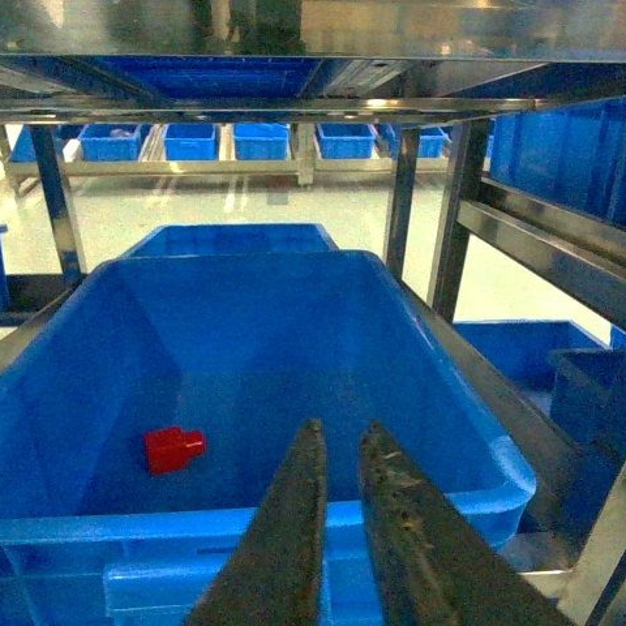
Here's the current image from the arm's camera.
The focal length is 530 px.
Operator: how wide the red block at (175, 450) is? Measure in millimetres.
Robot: 59 mm.
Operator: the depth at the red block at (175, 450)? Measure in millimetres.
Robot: 519 mm.
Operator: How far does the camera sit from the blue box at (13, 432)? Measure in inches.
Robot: 14.1 in.
